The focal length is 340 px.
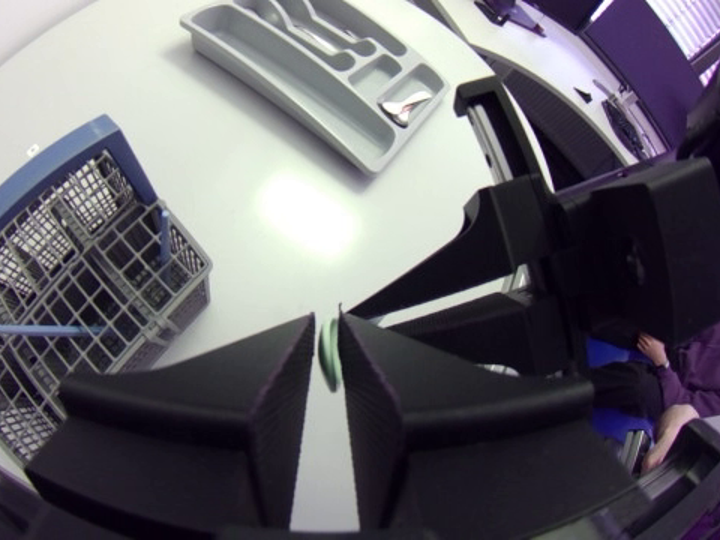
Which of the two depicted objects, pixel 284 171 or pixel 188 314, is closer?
pixel 188 314

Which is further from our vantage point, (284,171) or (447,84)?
(447,84)

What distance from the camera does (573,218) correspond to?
99mm

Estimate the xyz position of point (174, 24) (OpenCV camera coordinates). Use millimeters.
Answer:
(-290, -392, 380)

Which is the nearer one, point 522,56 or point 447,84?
point 447,84

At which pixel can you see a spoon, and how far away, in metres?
(408, 105), 0.484 metres

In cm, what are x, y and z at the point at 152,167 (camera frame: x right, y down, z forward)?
(-23.2, -11.3, 31.7)

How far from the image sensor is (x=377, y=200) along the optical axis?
1.371 ft

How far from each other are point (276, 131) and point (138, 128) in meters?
0.177

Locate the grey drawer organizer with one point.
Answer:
(312,68)

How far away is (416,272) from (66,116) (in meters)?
0.468

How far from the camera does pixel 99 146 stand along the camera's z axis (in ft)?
0.380

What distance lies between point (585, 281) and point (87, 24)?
707mm

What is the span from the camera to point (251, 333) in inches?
12.46

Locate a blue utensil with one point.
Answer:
(32, 329)

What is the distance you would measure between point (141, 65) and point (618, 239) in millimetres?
540

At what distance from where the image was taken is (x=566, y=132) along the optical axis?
5.946 ft

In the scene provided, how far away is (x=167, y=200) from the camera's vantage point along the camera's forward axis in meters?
0.316

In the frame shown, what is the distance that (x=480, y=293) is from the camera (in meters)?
0.439

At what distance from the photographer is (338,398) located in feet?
1.084
